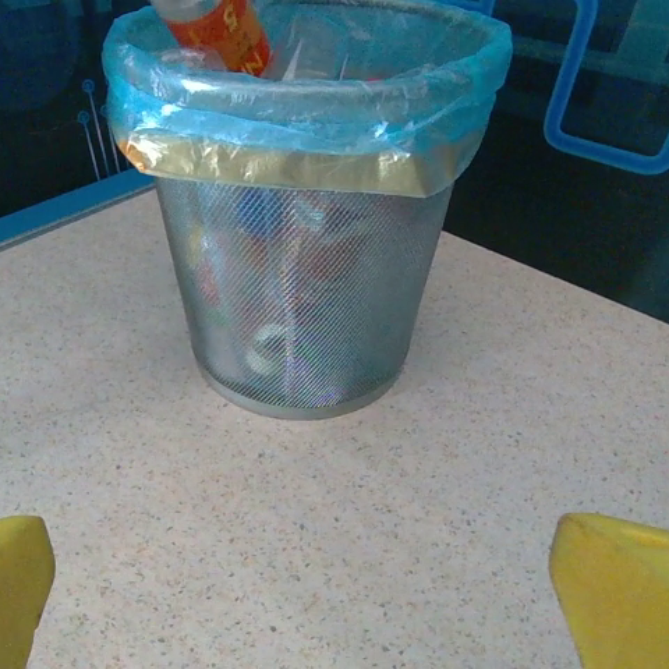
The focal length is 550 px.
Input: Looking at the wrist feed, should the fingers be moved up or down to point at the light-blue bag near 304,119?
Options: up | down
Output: up
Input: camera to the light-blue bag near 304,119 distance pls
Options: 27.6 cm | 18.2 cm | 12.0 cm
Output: 27.6 cm
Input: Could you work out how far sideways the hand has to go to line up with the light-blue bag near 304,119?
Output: 0.4 cm right
